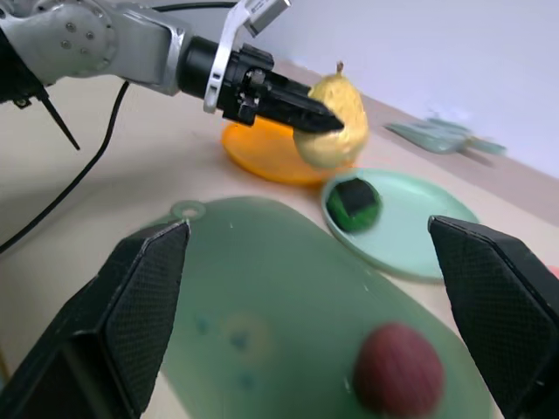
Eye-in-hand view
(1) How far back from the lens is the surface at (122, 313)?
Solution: About 2.4 in.
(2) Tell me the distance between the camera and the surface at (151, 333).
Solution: Somewhere near 2.8 in.
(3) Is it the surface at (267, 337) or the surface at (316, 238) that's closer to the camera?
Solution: It looks like the surface at (267, 337) is nearer.
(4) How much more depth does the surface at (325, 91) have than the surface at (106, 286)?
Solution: It's 10.1 in farther away.
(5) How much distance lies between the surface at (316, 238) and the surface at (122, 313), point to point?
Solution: I get 12.3 in.
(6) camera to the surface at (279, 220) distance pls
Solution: Roughly 15.0 in from the viewpoint.
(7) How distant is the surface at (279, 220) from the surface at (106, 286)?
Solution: It comes to 12.6 in.
